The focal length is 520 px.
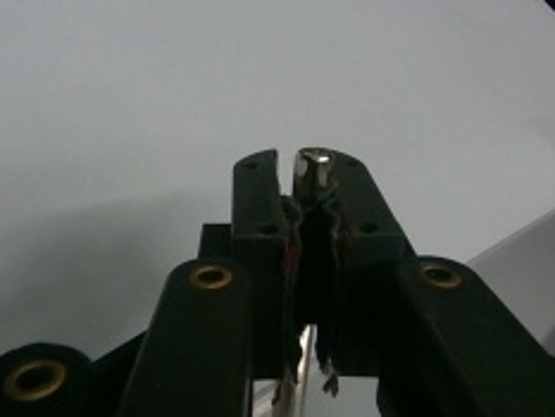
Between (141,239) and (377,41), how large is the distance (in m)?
0.19

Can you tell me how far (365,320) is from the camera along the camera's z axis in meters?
0.08

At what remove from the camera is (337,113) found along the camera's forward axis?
0.21 m

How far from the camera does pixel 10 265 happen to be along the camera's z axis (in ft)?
0.35

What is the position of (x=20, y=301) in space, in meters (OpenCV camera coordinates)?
(-0.053, 0.019, 0.105)

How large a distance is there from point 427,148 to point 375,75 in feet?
0.14

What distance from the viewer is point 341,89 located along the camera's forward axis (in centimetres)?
22.2

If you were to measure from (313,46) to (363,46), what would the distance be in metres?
0.04

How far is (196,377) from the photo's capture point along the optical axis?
5.6 cm

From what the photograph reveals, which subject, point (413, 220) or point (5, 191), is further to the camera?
point (413, 220)

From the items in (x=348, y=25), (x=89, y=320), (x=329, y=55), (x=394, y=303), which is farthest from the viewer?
(x=348, y=25)

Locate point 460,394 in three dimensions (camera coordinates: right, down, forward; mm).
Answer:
(19, 19, 56)

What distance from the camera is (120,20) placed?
0.17m

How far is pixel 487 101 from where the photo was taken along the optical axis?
0.30 metres

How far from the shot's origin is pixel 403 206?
0.20 m

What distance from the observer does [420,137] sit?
236mm

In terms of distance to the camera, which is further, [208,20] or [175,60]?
[208,20]

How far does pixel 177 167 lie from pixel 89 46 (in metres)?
0.05

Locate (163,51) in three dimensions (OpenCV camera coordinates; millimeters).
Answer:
(-39, -54, 172)

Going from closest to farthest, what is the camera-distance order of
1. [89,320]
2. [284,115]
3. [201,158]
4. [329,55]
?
[89,320], [201,158], [284,115], [329,55]

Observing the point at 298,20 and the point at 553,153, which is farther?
the point at 553,153
